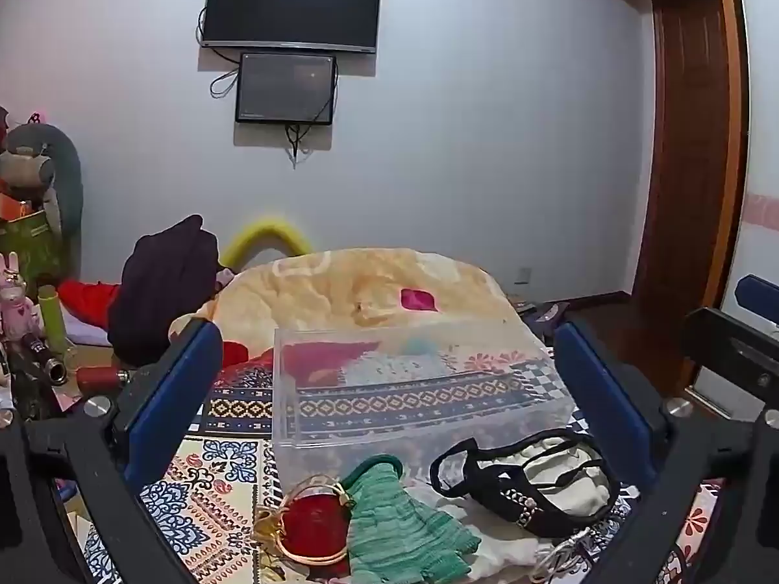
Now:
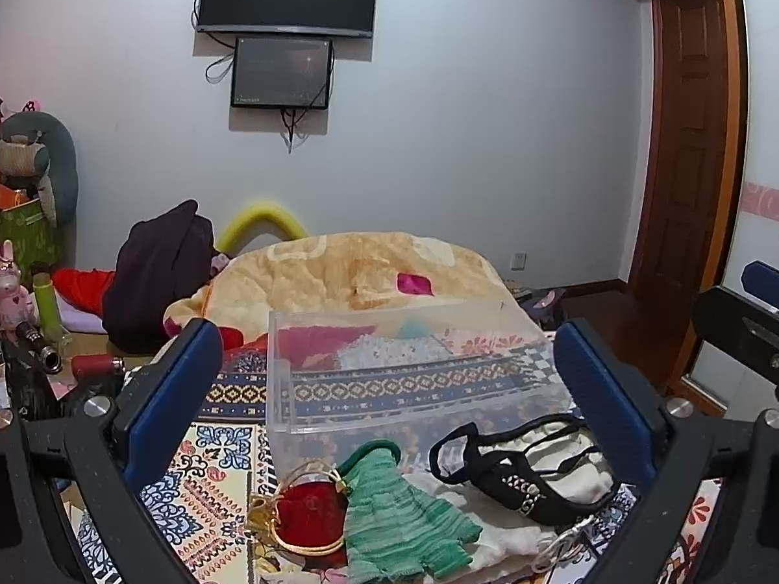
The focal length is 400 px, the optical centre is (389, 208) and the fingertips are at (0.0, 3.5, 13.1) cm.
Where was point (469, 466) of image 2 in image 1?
[469, 479]
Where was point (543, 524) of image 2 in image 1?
[540, 536]
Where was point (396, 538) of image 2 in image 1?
[398, 549]
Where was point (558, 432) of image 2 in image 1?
[556, 447]
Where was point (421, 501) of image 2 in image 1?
[422, 513]
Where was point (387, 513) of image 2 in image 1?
[389, 525]
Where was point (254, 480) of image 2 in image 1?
[259, 493]
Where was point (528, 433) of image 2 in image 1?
[527, 447]
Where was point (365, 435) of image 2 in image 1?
[368, 450]
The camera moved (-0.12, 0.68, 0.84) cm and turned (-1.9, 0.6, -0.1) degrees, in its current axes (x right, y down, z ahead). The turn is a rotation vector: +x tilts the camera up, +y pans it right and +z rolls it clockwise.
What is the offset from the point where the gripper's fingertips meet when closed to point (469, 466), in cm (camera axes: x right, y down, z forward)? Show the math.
Match in image 1: (469, 479)
Lens distortion: too large to triangulate
Depth by eye ≈ 20.4 cm
Right of the camera ≈ 4.9 cm
Down from the camera ≈ 15.8 cm
From the fingertips = (right, down, depth) - fingertips = (4.9, 15.8, 20.4) - (0.0, 3.5, 13.1) = (4.9, 12.3, 7.3) cm
If I closed now, would that point be between the fingertips? no
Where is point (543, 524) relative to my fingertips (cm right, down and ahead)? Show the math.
Match in image 1: (540, 536)
Lens distortion: too large to triangulate
Depth by eye ≈ 17.6 cm
Right of the camera ≈ 9.5 cm
Down from the camera ≈ 19.7 cm
From the fingertips = (right, down, depth) - fingertips = (9.5, 19.7, 17.6) - (0.0, 3.5, 13.1) = (9.5, 16.2, 4.5) cm
If I closed now, would that point be between the fingertips? no
